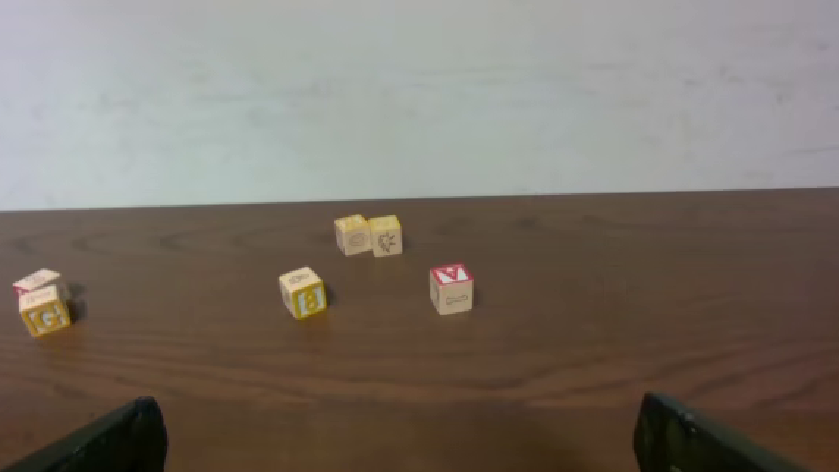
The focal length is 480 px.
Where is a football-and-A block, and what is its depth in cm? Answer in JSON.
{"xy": [44, 310], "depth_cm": 40.8}
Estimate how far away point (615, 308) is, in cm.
38.9
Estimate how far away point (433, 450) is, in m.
0.286
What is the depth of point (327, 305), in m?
0.423
